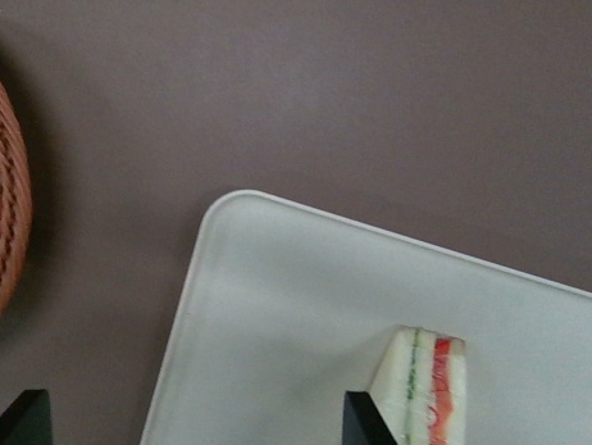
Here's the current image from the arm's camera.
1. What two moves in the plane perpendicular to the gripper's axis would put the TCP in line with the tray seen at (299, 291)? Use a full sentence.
The in-plane displacement from the gripper axis to the tray seen at (299, 291) amounts to 5.8 centimetres right and 2.0 centimetres down.
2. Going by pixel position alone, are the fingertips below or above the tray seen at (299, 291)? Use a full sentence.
The fingertips appear below the tray seen at (299, 291) in the picture.
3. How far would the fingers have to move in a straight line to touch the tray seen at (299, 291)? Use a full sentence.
From the fingertips, the distance to the tray comes to 20.7 centimetres.
